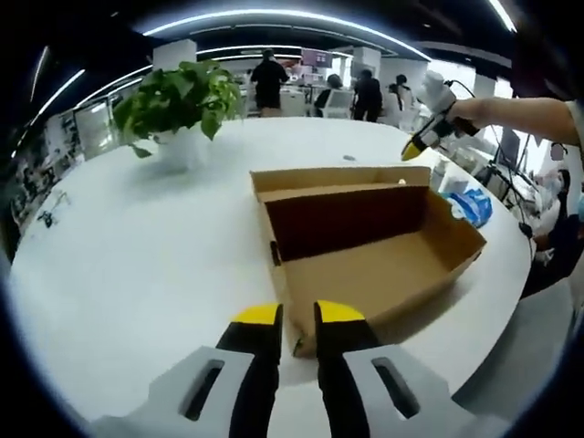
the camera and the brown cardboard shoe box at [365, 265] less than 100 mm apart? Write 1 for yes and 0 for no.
0

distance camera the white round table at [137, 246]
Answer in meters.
The white round table at [137, 246] sits about 0.247 m away.

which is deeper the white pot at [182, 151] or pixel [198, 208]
I'd go with the white pot at [182, 151].

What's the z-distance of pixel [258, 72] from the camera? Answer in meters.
I'd say 2.031 m.

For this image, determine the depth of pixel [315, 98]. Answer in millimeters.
I'd estimate 2808 mm.

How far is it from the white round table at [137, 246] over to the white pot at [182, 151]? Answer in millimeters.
They're about 275 mm apart.

